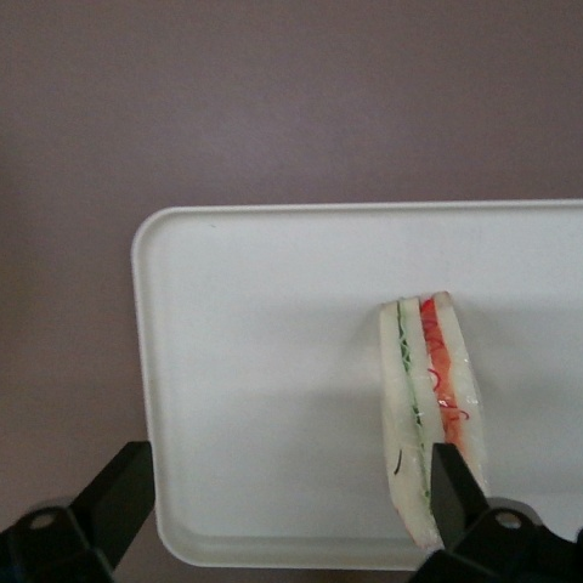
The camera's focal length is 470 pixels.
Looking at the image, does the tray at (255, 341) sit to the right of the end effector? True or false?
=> False
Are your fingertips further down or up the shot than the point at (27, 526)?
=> Up
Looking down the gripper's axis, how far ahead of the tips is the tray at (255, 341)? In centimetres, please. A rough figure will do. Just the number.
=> 17
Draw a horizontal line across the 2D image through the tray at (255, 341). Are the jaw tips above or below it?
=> Below
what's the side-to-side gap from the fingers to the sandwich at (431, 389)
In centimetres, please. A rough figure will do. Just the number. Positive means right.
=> +6
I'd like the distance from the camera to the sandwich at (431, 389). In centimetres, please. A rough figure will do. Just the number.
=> 24
